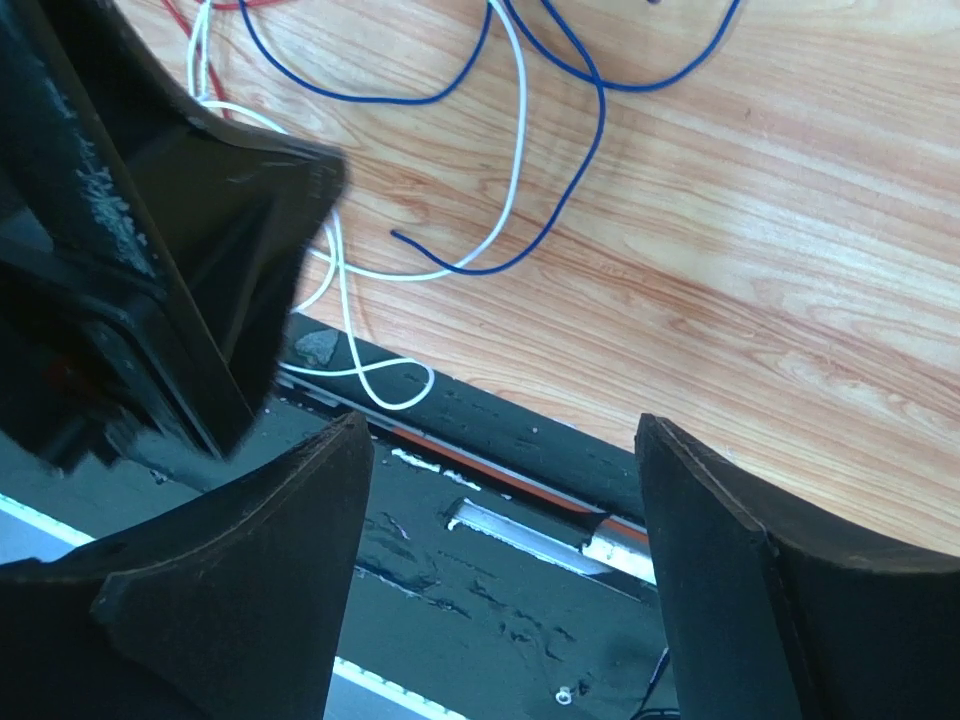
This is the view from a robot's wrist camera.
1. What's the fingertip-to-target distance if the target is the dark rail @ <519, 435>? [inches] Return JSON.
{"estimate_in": 5}
